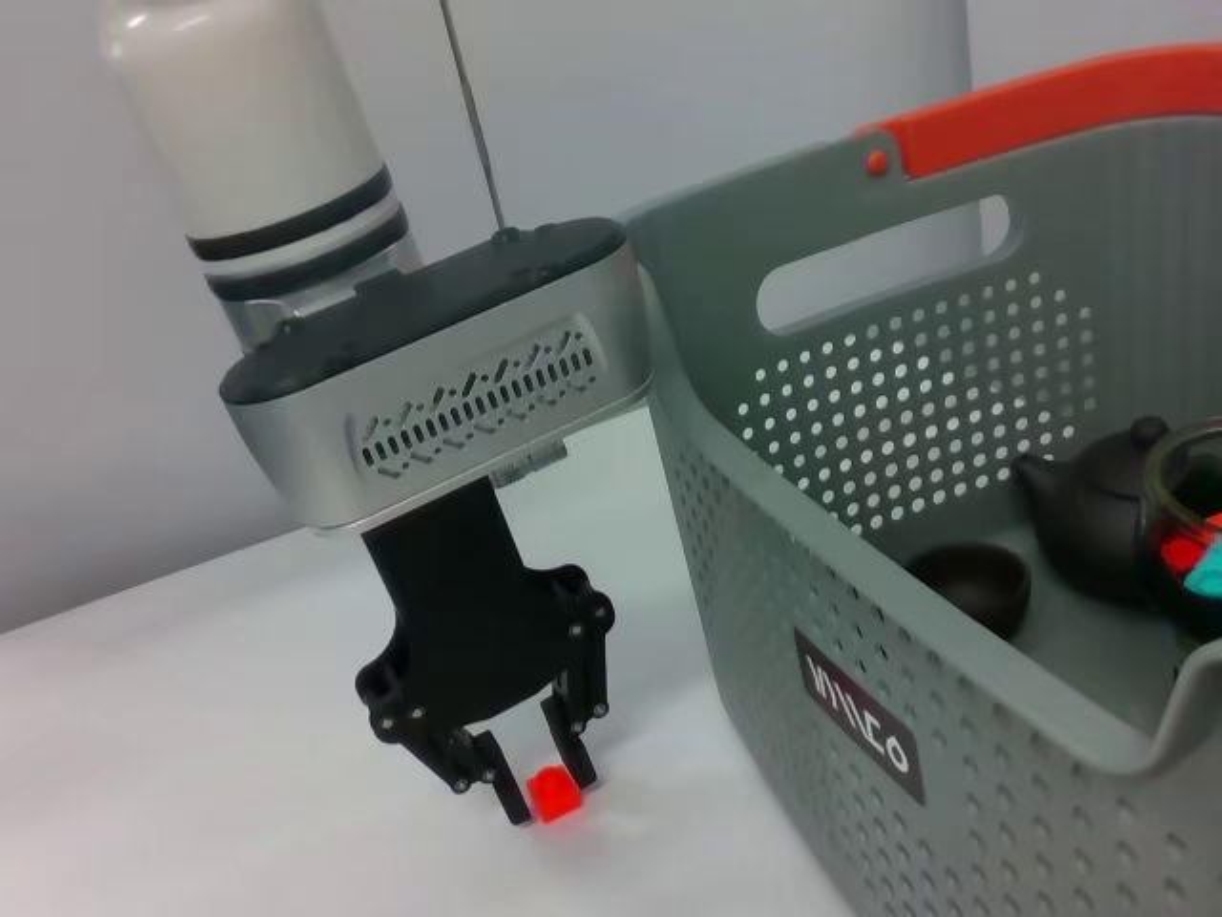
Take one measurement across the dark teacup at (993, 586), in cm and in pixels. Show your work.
Actual size ≈ 4.4 cm
Opposite edges: (940, 546), (1025, 610)
Size in pixels = √((1025 - 940)² + (610 - 546)²) = 106 px
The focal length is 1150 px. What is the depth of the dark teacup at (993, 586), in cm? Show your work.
Distance from the camera = focal length × actual size / size in pixels = 1150 × 4.4 / 106 = 47.7 cm
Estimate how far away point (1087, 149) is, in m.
0.447
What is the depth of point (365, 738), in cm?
48.3
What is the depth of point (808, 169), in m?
0.417
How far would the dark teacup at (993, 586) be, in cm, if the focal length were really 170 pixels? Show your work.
Distance from the camera = focal length × actual size / size in pixels = 170 × 4.4 / 106 = 7.1 cm
